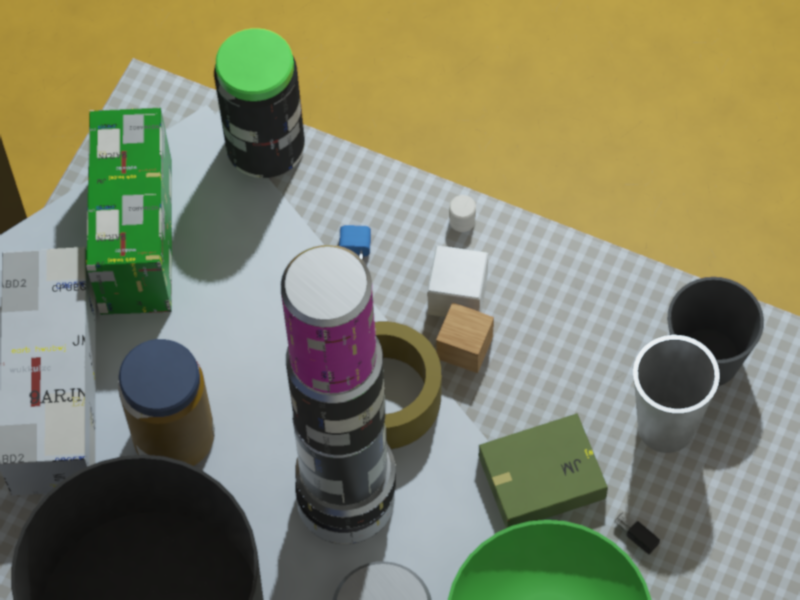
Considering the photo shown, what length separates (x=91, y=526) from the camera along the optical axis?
208.5 centimetres

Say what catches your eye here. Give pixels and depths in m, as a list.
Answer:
- jar (166, 401): 2.009 m
- plug (356, 239): 2.198 m

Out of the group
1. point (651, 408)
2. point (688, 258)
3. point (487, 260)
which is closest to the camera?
point (651, 408)

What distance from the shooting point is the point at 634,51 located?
123.00 inches

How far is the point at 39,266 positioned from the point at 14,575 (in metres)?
0.31

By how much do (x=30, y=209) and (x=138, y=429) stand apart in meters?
1.04

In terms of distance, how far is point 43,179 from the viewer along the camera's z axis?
3056 millimetres

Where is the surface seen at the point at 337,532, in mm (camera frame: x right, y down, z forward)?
(-53, 197, 2059)

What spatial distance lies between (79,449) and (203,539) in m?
0.13

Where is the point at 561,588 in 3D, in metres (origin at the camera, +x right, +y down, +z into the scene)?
(0.137, 0.245, 2.060)

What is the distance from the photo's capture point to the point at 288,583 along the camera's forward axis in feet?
6.79

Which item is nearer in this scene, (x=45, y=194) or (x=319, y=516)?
(x=319, y=516)

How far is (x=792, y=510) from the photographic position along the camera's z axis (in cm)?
209.2

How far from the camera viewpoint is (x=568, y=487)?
2077 mm

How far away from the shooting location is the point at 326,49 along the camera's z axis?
10.286 ft

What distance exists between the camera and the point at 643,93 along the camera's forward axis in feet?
10.16

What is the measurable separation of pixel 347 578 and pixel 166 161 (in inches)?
16.97
